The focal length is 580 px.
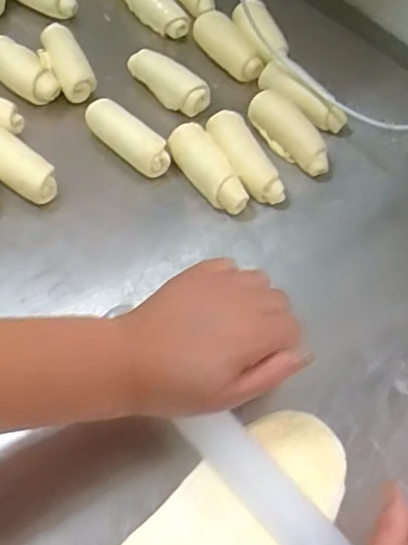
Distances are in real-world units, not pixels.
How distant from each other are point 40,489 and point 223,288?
168 mm

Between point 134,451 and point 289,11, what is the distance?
58.8 cm

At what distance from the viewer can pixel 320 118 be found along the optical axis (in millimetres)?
557

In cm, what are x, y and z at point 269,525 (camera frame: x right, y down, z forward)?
(3.9, 15.4, 35.7)

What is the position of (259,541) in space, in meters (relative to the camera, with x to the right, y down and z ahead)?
(0.033, 0.161, 0.352)

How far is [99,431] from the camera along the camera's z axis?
0.382 metres

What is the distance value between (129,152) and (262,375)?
0.834 ft

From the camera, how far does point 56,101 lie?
56.6cm

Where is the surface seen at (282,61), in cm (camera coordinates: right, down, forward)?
(7.7, -20.7, 57.4)

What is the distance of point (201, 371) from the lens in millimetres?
328

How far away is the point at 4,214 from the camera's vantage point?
1.595ft

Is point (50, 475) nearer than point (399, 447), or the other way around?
point (50, 475)

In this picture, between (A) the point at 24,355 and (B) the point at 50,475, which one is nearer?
(A) the point at 24,355

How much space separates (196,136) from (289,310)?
21.2cm

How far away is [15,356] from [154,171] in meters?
0.267

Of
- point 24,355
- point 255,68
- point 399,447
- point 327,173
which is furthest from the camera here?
point 255,68

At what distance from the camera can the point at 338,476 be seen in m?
0.376

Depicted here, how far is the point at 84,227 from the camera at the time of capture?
1.603 ft

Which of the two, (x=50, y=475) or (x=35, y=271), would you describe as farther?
(x=35, y=271)

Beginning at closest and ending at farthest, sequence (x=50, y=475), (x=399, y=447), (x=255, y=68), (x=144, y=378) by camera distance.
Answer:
(x=144, y=378), (x=50, y=475), (x=399, y=447), (x=255, y=68)

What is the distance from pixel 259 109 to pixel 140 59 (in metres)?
0.130

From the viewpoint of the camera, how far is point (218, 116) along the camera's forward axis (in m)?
0.535

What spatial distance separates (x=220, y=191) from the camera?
48.5 centimetres
